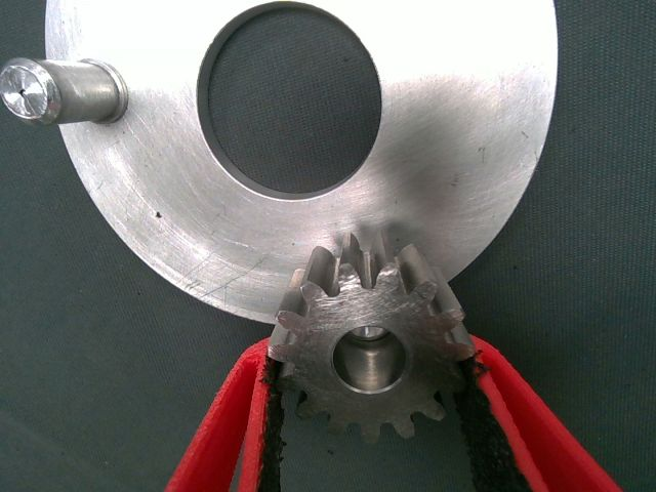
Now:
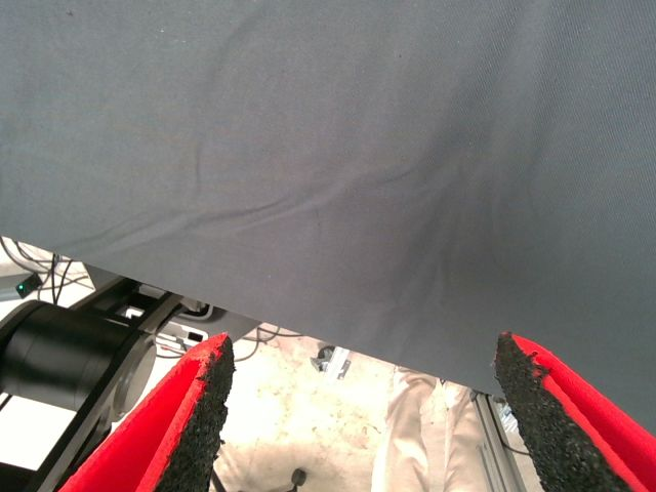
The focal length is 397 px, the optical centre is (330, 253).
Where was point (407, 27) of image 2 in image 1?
out of view
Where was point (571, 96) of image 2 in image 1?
out of view
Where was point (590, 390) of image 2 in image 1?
on the gripper
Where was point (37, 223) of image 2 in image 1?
out of view
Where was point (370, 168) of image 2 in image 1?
out of view
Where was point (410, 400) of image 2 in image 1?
out of view
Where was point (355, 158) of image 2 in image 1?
out of view
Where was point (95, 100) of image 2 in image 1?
out of view
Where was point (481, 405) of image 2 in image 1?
out of view
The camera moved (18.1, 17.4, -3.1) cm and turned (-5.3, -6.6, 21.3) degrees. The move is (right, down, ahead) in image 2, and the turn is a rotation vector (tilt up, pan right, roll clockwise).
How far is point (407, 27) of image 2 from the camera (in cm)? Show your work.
Same point in image 1: out of view, so can't triangulate
Estimated depth ≈ 19.1 cm
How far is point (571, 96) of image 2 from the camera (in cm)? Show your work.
Same point in image 1: out of view, so can't triangulate
Estimated depth ≈ 20.2 cm
